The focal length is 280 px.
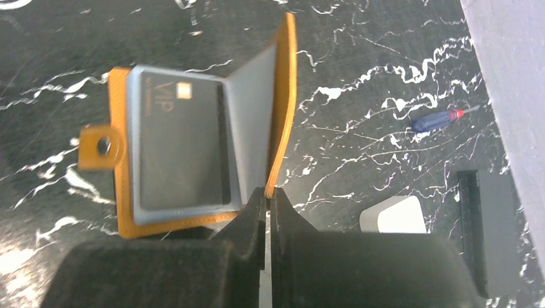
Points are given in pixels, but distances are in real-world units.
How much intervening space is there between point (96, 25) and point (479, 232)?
45.1 cm

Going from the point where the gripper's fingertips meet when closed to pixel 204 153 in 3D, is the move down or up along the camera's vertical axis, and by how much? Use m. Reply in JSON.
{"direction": "up", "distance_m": 0.021}

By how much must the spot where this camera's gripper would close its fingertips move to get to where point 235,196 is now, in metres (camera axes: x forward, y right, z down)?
(0.042, -0.024, 0.008)

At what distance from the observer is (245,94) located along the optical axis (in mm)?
176

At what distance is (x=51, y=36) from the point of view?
157 mm

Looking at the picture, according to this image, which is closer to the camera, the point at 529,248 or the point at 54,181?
the point at 54,181

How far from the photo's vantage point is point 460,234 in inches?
14.31

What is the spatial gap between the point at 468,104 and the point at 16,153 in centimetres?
52.2

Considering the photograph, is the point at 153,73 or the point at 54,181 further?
the point at 153,73

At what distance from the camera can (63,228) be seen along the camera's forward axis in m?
0.150

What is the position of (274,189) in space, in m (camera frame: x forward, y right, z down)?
(0.131, 0.001, 0.015)

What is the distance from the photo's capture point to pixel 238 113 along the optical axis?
0.183 metres

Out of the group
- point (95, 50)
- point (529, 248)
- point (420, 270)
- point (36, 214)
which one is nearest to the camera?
point (420, 270)

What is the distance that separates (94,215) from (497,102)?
1.907ft

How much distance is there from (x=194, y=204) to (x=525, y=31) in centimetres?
52.9

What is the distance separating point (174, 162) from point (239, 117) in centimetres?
5.0

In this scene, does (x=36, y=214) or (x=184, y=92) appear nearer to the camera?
(x=36, y=214)

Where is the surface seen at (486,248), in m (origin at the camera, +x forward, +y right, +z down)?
(0.348, 0.269, 0.115)

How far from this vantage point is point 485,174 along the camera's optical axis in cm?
36.8

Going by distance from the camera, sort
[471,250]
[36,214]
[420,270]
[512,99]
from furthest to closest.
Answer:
[512,99]
[471,250]
[36,214]
[420,270]

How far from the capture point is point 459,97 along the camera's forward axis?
409mm

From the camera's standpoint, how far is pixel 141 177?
0.162 meters

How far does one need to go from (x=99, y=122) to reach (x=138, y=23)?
72 mm

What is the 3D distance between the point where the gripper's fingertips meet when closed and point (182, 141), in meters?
0.068

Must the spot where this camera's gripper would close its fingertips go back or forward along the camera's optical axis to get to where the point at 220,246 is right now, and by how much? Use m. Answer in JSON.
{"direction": "back", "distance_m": 0.115}

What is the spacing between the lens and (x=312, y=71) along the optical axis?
25.9 centimetres

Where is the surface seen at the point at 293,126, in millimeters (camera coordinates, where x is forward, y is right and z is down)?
(240, 18, -26)
